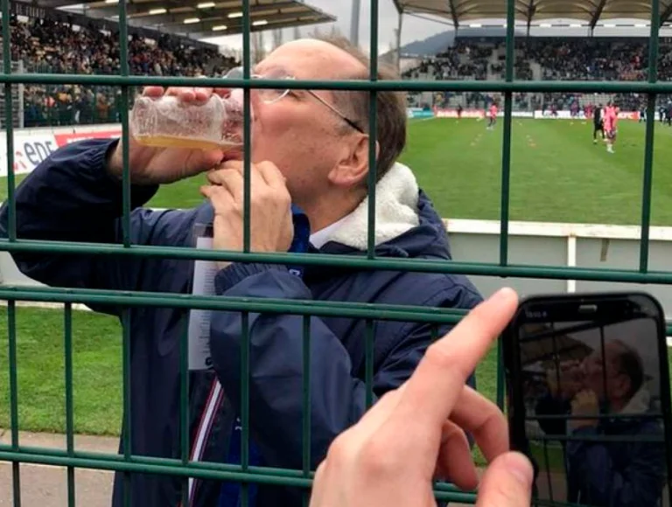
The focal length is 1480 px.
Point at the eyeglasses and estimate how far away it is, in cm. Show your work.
Location: (283, 92)
Endpoints: (231, 69), (364, 132)
Span in pixels = √((364 - 231)² + (132 - 69)²) = 147 px
True span ≈ 16.0 cm
Distance = focal length · true span / span in pixels = 1480 · 16.0 / 147 = 161.1 cm
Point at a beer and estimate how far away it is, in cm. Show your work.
Location: (188, 123)
Endpoints: (130, 121), (241, 125)
Span in pixels = √((241 - 130)² + (125 - 121)²) = 111 px
True span ≈ 11.3 cm
Distance = focal length · true span / span in pixels = 1480 · 11.3 / 111 = 150.7 cm
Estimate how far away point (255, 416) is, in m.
1.442
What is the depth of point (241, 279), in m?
1.450
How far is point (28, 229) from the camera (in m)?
1.738
